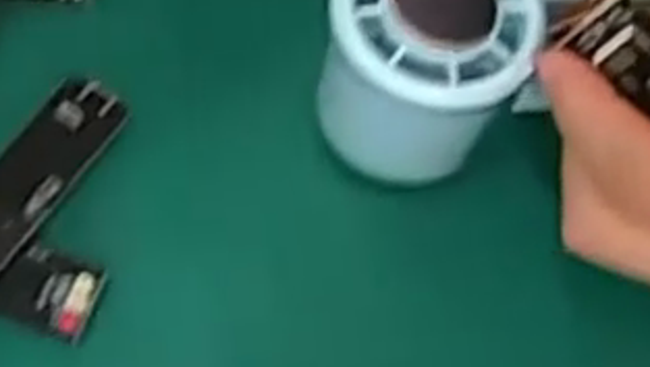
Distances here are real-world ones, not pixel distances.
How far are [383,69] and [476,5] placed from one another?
0.030 meters

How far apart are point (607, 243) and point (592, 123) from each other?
0.031 meters

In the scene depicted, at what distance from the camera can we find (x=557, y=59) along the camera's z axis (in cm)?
34.0

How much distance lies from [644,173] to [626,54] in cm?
3.2

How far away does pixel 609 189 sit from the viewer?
336 millimetres

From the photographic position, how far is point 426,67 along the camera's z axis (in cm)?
34.4

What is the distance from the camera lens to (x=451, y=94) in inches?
13.39

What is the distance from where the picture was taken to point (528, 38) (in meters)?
0.351

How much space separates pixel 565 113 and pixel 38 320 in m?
0.160

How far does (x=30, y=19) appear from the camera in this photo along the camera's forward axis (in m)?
0.413

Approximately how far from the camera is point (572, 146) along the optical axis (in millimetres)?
339

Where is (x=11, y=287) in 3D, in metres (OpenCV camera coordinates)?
(-0.091, 0.030, 0.381)

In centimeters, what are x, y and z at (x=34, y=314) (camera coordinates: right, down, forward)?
(-8.4, 3.8, 38.0)

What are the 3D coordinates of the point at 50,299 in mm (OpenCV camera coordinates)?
(-79, 33, 380)

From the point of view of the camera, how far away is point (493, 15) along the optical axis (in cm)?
34.7

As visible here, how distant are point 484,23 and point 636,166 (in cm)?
5.4

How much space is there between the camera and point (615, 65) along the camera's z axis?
0.340 metres

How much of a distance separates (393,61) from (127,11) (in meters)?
0.111
